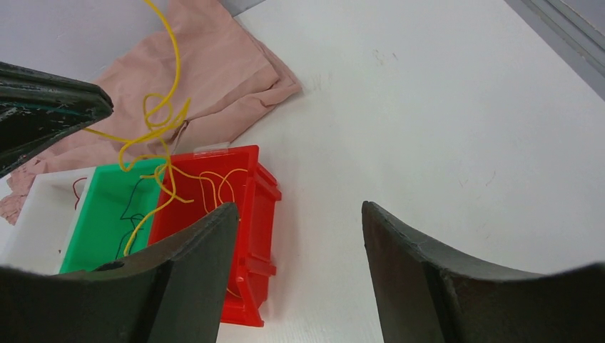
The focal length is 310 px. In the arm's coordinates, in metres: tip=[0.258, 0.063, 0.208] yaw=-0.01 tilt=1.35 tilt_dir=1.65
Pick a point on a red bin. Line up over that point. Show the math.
Red bin: at (257, 193)
Going straight down, the gripper lands at: (366, 267)
Gap right in the image: about -0.099 m
Gap up in the image: about 0.072 m
Image right, in the arm's axes = (cos(yaw), sin(yaw)) = (cos(-0.01), sin(-0.01)) = (1.000, -0.010)
Image up, in the arm's axes = (-sin(yaw), cos(yaw)) = (0.010, 1.000)
Move = gap right * image right + gap up * image up = -0.099 * (1.000, -0.010) + 0.072 * (0.010, 1.000) = (-0.098, 0.073) m
Goal = tip + move = (0.258, 0.063) + (-0.098, 0.073) = (0.160, 0.136) m
Distance to move = sqrt((-0.098)^2 + 0.073^2) = 0.122 m
Lined up already (within 0.02 m)? 0.122 >= 0.02, so no
